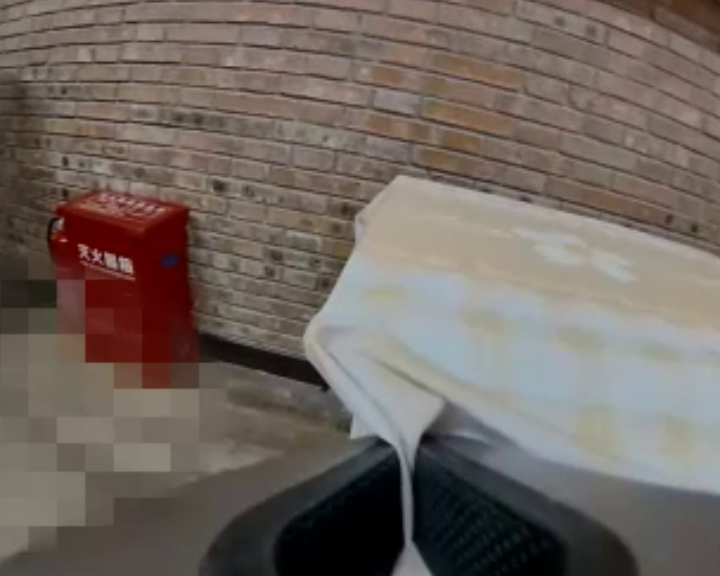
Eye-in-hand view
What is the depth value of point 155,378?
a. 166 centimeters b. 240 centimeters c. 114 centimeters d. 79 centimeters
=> c
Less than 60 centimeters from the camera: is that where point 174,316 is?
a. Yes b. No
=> b
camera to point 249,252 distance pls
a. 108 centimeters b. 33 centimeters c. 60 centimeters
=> a
